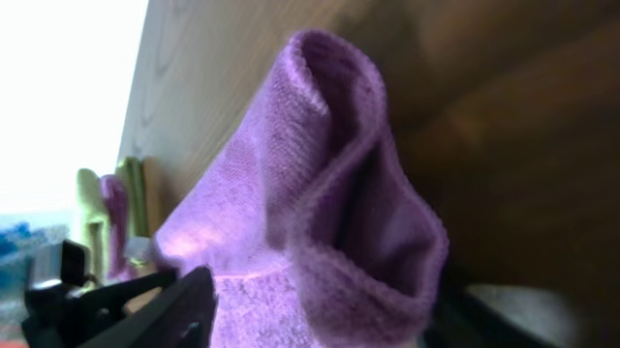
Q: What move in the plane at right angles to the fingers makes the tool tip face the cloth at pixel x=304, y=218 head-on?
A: 0.0 inches left / 1.0 inches up
